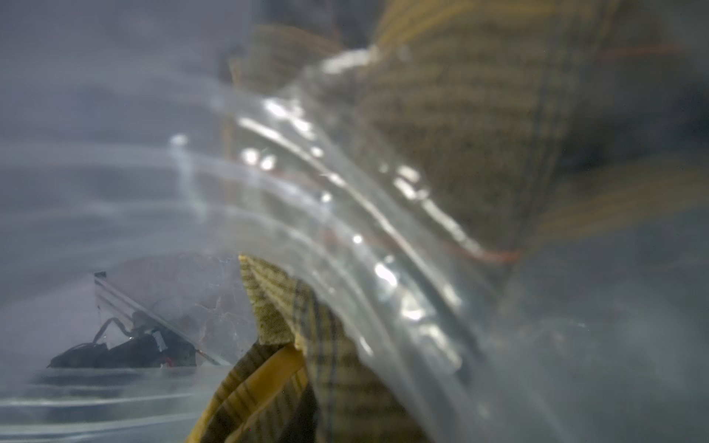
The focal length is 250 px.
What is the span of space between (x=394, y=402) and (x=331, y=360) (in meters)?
0.020

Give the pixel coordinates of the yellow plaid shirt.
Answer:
(460, 134)

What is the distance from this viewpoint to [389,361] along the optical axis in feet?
0.230

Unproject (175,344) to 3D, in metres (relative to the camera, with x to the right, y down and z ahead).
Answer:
(-0.298, 0.198, 0.415)

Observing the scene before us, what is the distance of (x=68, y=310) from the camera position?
0.538m

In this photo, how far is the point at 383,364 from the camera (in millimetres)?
67

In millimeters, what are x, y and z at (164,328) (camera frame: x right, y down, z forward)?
(-328, 179, 429)

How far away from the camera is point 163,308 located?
42.2 centimetres

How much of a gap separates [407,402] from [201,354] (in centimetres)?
43.6

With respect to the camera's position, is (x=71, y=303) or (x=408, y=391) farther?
(x=71, y=303)

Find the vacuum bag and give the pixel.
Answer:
[346,185]

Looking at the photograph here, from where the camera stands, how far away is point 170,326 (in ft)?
1.379

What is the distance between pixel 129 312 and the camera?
0.490 m

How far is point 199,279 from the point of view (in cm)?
35.7

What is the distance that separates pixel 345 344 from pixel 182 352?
1.576ft

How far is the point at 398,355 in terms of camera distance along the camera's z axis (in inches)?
2.87

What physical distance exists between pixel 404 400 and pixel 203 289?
375 mm
